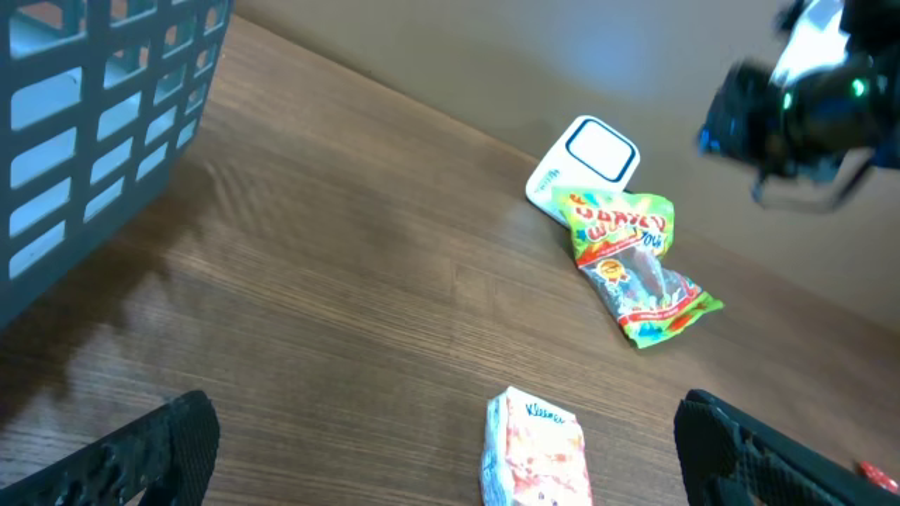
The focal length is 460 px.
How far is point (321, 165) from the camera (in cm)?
38.5
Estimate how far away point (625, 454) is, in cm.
30.6
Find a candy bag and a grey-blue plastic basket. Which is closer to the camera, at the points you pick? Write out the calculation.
Candy bag: at (620, 222), depth ≈ 46.5 cm
Grey-blue plastic basket: at (94, 82), depth ≈ 14.7 cm
Comparison: 14.7 < 46.5
Closer to the camera: grey-blue plastic basket
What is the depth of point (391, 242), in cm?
35.5
